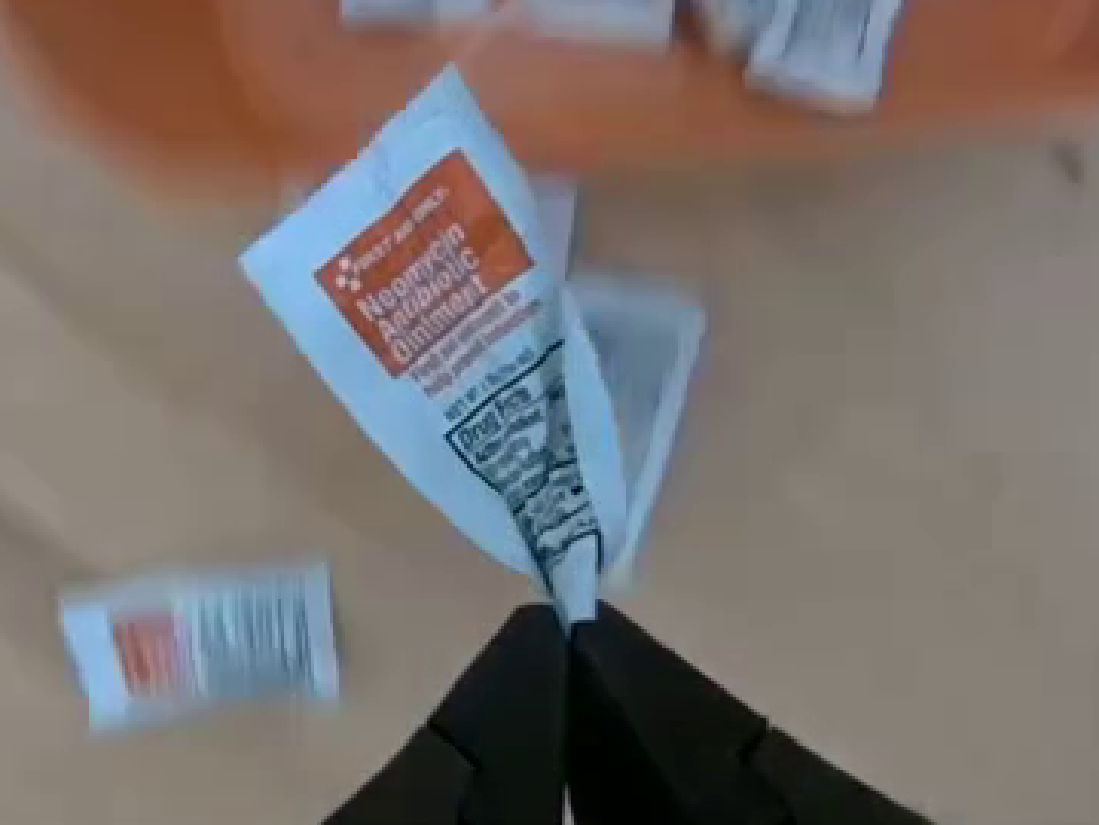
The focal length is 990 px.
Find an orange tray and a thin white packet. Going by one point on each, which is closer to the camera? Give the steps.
Orange tray: pixel (166, 10), depth ≈ 19.4 cm
Thin white packet: pixel (404, 276), depth ≈ 10.6 cm
Depths: 10.6 < 19.4
Closer to the camera: thin white packet
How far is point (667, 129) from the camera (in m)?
0.201
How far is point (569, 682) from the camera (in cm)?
8.5
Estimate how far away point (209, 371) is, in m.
0.216
